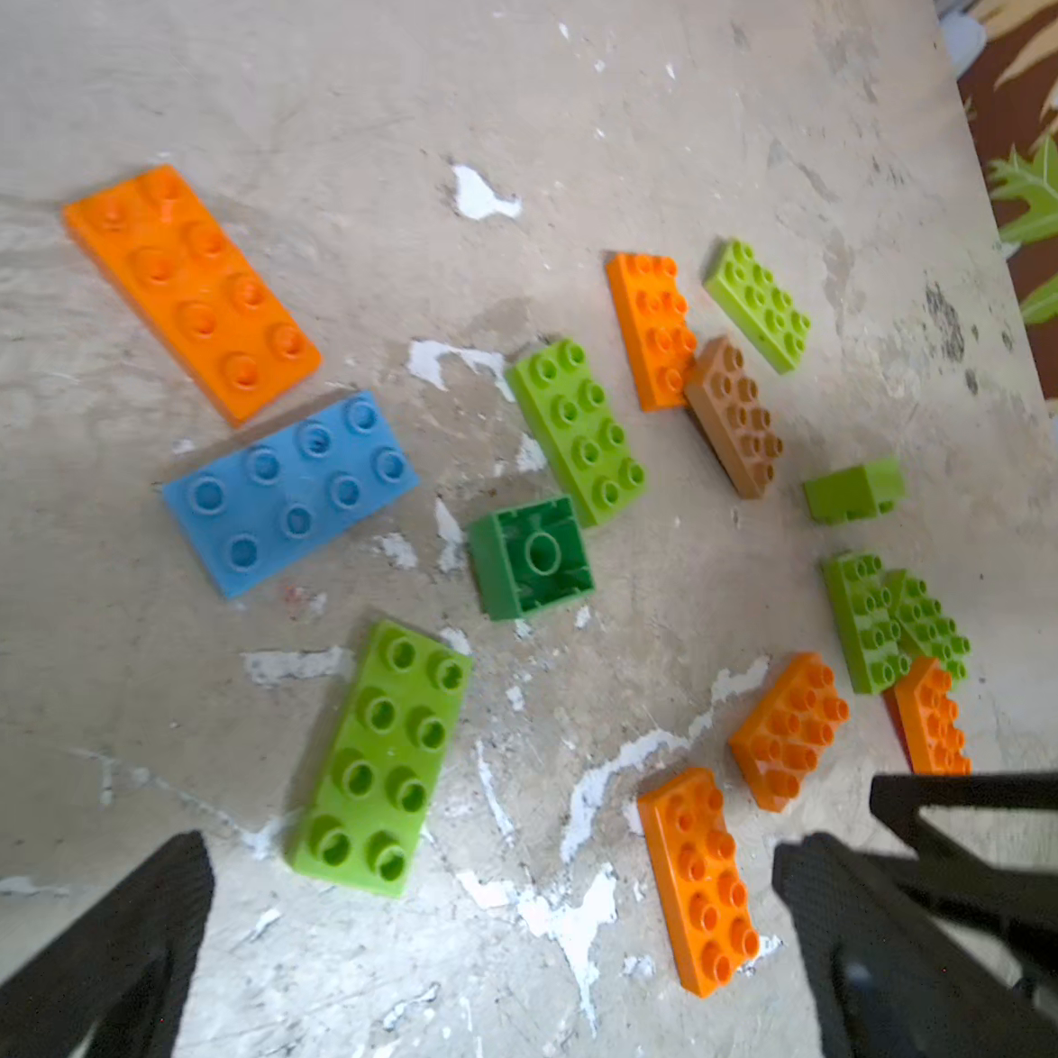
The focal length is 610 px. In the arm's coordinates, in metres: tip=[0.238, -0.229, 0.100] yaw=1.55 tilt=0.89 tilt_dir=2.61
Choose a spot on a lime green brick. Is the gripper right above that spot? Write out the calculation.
Lime green brick: at (380, 759)
Where the gripper would land: (356, 807)
Error right in the image ≈ 0.006 m
Error up in the image ≈ 0.011 m
Image right, in the arm's axes = (cos(yaw), sin(yaw)) = (cos(1.55), sin(1.55)) = (0.021, 1.000)
Image up, in the arm's axes = (-sin(yaw), cos(yaw)) = (-1.000, 0.021)
Move = error right × image right + error up × image up = 0.006 × (0.021, 1.000) + 0.011 × (-1.000, 0.021) = (-0.011, 0.006) m
Target = tip + move = (0.238, -0.229) + (-0.011, 0.006) = (0.227, -0.223) m
Length of the move = √((-0.011)² + 0.006²) = 0.013 m
Lined up (within 0.02 m)? 0.013 < 0.02, so yes
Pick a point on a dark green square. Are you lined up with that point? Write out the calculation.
Dark green square: at (531, 558)
Where the gripper would land: (356, 807)
Error right in the image ≈ 0.053 m
Error up in the image ≈ 0.068 m
Image right, in the arm's axes = (cos(yaw), sin(yaw)) = (cos(1.55), sin(1.55)) = (0.021, 1.000)
Image up, in the arm's axes = (-sin(yaw), cos(yaw)) = (-1.000, 0.021)
Move = error right × image right + error up × image up = 0.053 × (0.021, 1.000) + 0.068 × (-1.000, 0.021) = (-0.067, 0.054) m
Target = tip + move = (0.238, -0.229) + (-0.067, 0.054) = (0.171, -0.175) m
Length of the move = √((-0.067)² + 0.054²) = 0.086 m
Lined up (within 0.02 m)? 0.086 ≥ 0.02, so no
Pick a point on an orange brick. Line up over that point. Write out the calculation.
Orange brick: at (698, 881)
Where the gripper would land: (356, 807)
Error right in the image ≈ 0.125 m
Error up in the image ≈ -0.032 m
Image right, in the arm's axes = (cos(yaw), sin(yaw)) = (cos(1.55), sin(1.55)) = (0.021, 1.000)
Image up, in the arm's axes = (-sin(yaw), cos(yaw)) = (-1.000, 0.021)
Move = error right × image right + error up × image up = 0.125 × (0.021, 1.000) + (-0.032) × (-1.000, 0.021) = (0.035, 0.124) m
Target = tip + move = (0.238, -0.229) + (0.035, 0.124) = (0.273, -0.105) m
Length of the move = √(0.035² + 0.124²) = 0.129 m
Lined up before moving (within 0.02 m)? 0.129 ≥ 0.02, so no
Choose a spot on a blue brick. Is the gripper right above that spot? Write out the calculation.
Blue brick: at (293, 493)
Where the gripper would land: (356, 807)
Error right in the image ≈ -0.024 m
Error up in the image ≈ 0.077 m
Image right, in the arm's axes = (cos(yaw), sin(yaw)) = (cos(1.55), sin(1.55)) = (0.021, 1.000)
Image up, in the arm's axes = (-sin(yaw), cos(yaw)) = (-1.000, 0.021)
Move = error right × image right + error up × image up = -0.024 × (0.021, 1.000) + 0.077 × (-1.000, 0.021) = (-0.078, -0.022) m
Target = tip + move = (0.238, -0.229) + (-0.078, -0.022) = (0.160, -0.251) m
Length of the move = √((-0.078)² + (-0.022)²) = 0.081 m
Lined up (within 0.02 m)? 0.081 ≥ 0.02, so no
